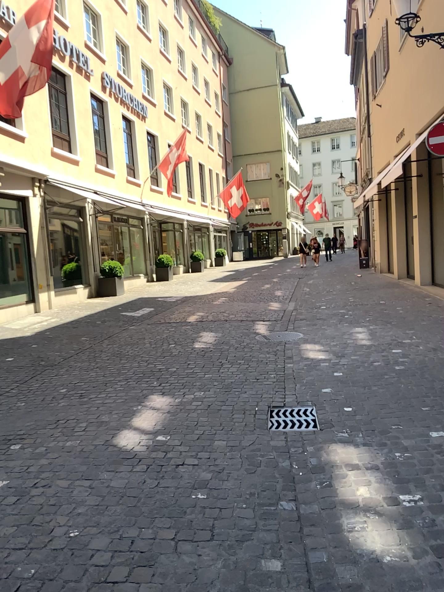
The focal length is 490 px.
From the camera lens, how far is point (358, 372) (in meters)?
4.87

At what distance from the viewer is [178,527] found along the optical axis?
2.37 m

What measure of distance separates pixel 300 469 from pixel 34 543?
149 cm

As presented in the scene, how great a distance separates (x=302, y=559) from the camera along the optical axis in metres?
2.09

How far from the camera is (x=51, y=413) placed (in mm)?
4168

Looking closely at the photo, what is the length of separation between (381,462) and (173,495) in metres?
1.25

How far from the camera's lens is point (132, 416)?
401 centimetres

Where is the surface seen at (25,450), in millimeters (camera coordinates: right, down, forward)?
(-1368, 1086, 3422)

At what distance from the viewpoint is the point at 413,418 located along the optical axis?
3602 mm

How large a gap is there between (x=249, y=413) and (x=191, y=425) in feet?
1.65

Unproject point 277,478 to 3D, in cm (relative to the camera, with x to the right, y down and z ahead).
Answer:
(31, 106, 284)

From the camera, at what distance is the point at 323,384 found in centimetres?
464

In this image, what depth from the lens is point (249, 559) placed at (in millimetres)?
2111

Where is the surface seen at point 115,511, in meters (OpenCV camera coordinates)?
(-0.55, 1.11, 2.54)

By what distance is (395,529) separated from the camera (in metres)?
2.25
